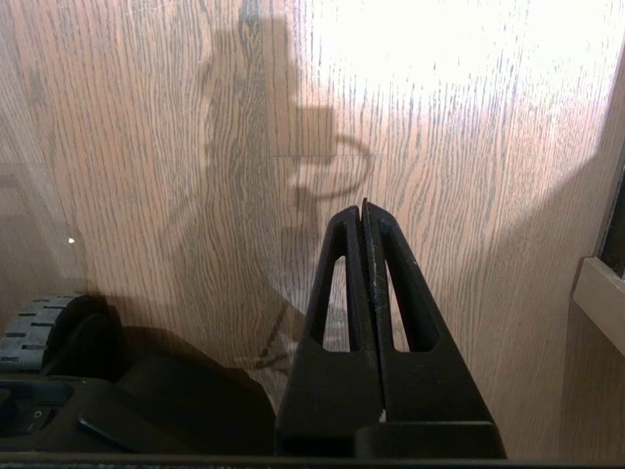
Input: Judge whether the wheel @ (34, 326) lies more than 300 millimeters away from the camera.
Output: yes
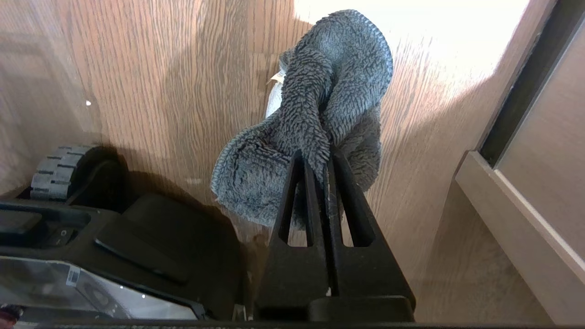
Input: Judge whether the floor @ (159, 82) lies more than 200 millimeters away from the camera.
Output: yes
